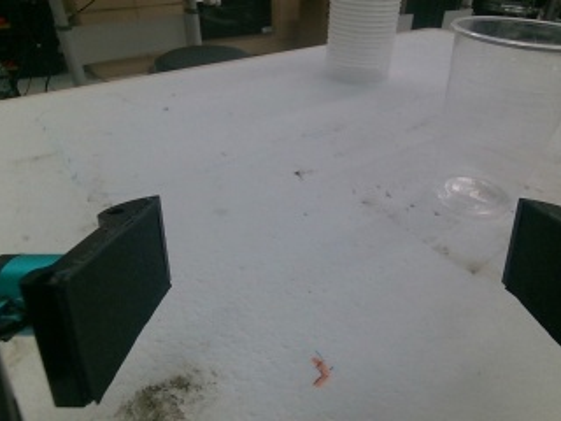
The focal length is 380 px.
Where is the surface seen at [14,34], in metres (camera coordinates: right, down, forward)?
(-1.369, -0.911, 2.032)

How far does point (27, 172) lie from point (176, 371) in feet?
0.606

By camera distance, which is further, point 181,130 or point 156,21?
point 156,21

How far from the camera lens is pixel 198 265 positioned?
181 mm

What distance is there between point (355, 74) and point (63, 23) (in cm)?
149.4

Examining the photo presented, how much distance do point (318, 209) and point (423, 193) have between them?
68 millimetres

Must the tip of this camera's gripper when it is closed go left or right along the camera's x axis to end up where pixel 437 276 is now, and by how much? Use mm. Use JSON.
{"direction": "right", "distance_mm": 57}

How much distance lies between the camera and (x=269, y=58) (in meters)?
0.467

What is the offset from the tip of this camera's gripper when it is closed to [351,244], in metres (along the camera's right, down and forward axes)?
(0.020, 0.010, 0.080)

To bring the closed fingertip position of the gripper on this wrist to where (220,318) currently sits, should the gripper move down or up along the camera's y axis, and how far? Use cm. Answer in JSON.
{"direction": "down", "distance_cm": 3.7}

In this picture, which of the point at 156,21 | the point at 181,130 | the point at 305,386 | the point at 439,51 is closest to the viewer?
the point at 305,386

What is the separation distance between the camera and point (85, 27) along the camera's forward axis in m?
1.517

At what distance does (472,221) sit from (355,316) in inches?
3.90

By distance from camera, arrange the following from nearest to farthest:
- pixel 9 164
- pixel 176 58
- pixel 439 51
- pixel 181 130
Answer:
pixel 9 164
pixel 181 130
pixel 439 51
pixel 176 58

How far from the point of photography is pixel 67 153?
271 mm

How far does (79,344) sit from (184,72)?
398 millimetres

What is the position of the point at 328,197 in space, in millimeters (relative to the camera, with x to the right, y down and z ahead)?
(29, -8, 226)

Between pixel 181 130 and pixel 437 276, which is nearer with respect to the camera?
pixel 437 276

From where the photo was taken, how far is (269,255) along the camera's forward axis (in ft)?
0.612

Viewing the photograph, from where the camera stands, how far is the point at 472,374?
13.5 centimetres

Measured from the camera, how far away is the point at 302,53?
490 mm

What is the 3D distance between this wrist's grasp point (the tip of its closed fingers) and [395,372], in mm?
62

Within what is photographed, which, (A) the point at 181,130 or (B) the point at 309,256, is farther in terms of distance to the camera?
(A) the point at 181,130

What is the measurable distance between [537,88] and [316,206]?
123mm

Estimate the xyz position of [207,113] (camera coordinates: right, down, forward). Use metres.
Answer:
(-0.062, -0.083, 0.329)

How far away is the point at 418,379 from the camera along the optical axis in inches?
5.26

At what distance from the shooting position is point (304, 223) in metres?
0.207
